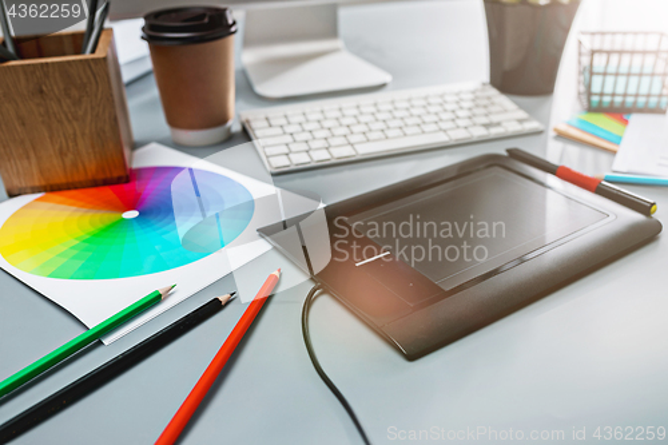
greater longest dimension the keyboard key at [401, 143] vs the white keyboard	The white keyboard
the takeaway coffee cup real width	6 cm
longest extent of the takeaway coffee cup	11 cm
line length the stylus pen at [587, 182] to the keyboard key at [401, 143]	16 cm
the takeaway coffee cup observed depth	60 cm
